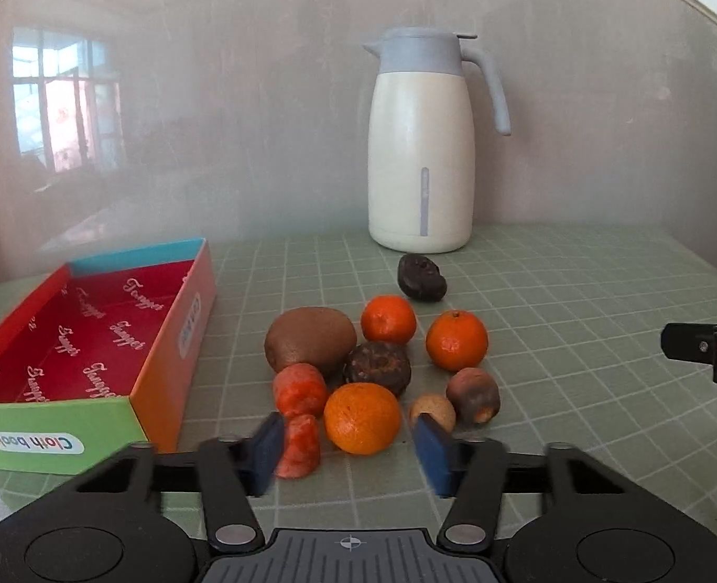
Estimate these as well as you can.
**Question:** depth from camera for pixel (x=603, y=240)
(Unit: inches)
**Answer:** The camera is 20.1in from pixel (x=603, y=240).

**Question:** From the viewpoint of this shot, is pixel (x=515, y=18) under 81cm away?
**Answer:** yes

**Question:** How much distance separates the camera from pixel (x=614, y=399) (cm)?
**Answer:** The depth is 22.1cm.

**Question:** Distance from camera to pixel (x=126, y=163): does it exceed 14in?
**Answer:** yes

